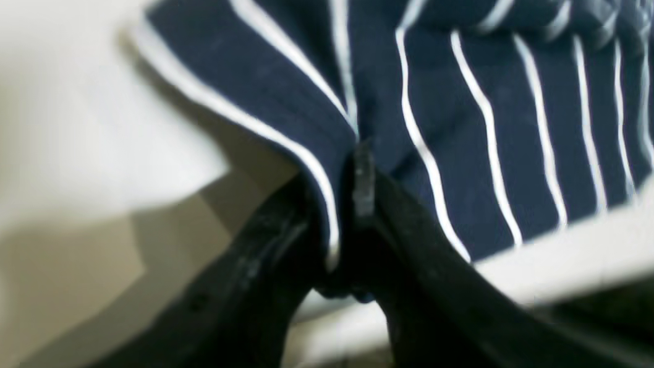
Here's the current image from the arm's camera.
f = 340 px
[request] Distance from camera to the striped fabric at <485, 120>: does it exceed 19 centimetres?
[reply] No.
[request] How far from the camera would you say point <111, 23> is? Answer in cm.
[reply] 9.2
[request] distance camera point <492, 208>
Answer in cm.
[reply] 14.8
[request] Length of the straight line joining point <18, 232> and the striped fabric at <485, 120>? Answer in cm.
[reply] 16.4
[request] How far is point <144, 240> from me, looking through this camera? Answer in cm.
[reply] 10.0
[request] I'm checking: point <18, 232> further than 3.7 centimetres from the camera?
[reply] Yes.
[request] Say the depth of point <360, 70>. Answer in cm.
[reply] 11.7
